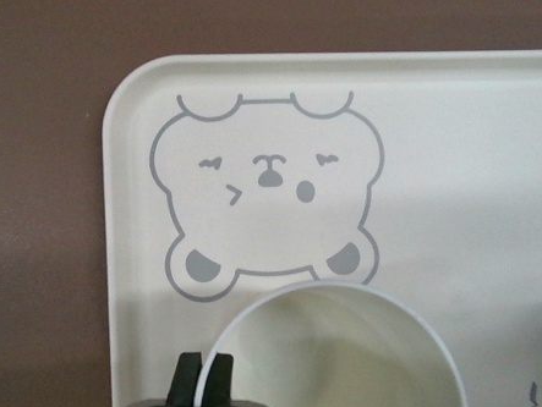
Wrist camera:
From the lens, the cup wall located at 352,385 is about 19.5 centimeters away.
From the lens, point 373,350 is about 18.9 centimeters away.
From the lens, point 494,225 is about 22.4 centimeters away.
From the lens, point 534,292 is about 22.4 centimeters away.
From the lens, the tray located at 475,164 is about 22.4 centimeters away.
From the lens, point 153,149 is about 20.4 centimeters away.
